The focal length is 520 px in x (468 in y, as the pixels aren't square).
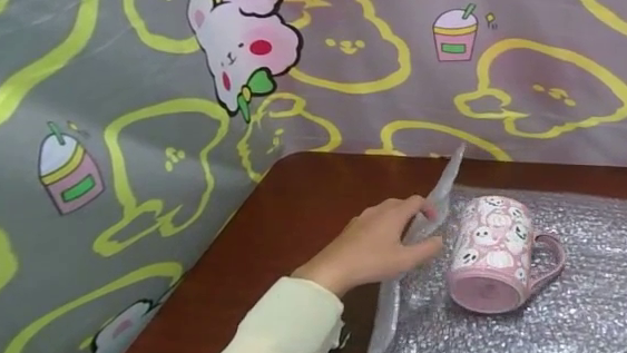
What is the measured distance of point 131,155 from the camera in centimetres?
57.9

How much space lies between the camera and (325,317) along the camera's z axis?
451mm

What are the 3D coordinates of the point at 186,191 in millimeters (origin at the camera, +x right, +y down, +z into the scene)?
(-136, 17, 666)

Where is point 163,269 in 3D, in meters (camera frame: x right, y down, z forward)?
(-0.162, 0.115, 0.686)

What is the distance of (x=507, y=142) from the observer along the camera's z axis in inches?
28.16

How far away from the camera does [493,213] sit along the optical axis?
554 millimetres

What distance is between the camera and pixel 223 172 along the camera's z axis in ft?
2.45

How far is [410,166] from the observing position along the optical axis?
0.90 meters

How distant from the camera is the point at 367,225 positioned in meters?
0.51

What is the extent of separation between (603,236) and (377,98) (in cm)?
37.2

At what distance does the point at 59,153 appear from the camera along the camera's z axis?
18.94 inches

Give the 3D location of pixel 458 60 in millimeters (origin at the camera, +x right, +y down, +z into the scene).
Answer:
(175, -160, 629)

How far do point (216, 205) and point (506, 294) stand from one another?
1.313 feet

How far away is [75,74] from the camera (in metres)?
0.50
